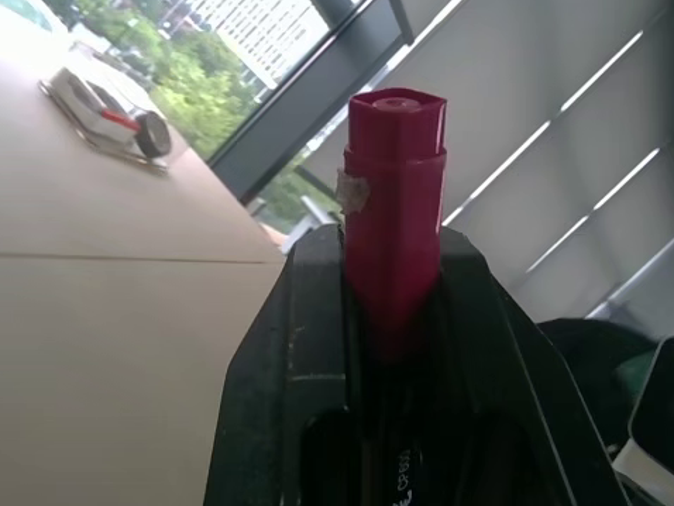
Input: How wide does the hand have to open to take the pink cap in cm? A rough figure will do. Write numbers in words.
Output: one centimetre
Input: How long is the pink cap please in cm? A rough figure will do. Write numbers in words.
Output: three centimetres
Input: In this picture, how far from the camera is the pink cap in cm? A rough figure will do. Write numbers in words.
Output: seven centimetres
